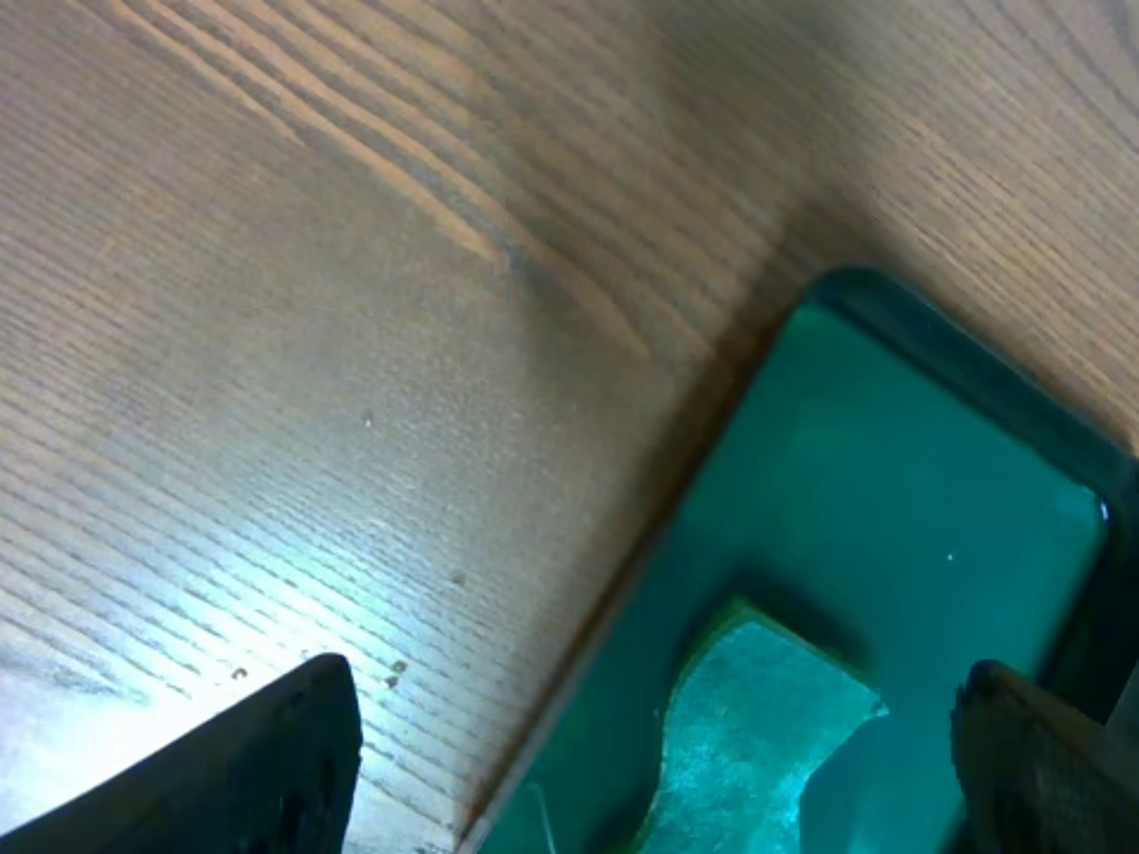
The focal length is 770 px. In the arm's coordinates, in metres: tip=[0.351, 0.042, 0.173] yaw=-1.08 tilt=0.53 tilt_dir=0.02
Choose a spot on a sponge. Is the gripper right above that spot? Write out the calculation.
Sponge: pixel (760, 724)
Spot straight below the gripper: (518, 528)
Gap right in the picture ≈ 0.081 m
Gap up in the picture ≈ -0.066 m
Picture right, in the arm's axes = (cos(yaw), sin(yaw)) = (cos(-1.08), sin(-1.08)) = (0.471, -0.882)
Picture up, in the arm's axes = (-sin(yaw), cos(yaw)) = (0.882, 0.471)
Move = gap right * picture right + gap up * picture up = 0.081 * (0.471, -0.882) + (-0.066) * (0.882, 0.471) = (-0.020, -0.103) m
Goal = tip + move = (0.351, 0.042) + (-0.020, -0.103) = (0.331, -0.061) m
Distance to move = sqrt((-0.020)^2 + (-0.103)^2) = 0.105 m
Lined up (within 0.02 m)? 0.105 >= 0.02, so no
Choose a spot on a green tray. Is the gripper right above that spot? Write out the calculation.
Green tray: pixel (653, 736)
Spot straight below the gripper: (518, 528)
Gap right in the picture ≈ 0.050 m
Gap up in the picture ≈ -0.077 m
Picture right, in the arm's axes = (cos(yaw), sin(yaw)) = (cos(-1.08), sin(-1.08)) = (0.471, -0.882)
Picture up, in the arm's axes = (-sin(yaw), cos(yaw)) = (0.882, 0.471)
Move = gap right * picture right + gap up * picture up = 0.050 * (0.471, -0.882) + (-0.077) * (0.882, 0.471) = (-0.044, -0.080) m
Goal = tip + move = (0.351, 0.042) + (-0.044, -0.080) = (0.307, -0.038) m
Distance to move = sqrt((-0.044)^2 + (-0.080)^2) = 0.091 m
Lined up (within 0.02 m)? 0.091 >= 0.02, so no
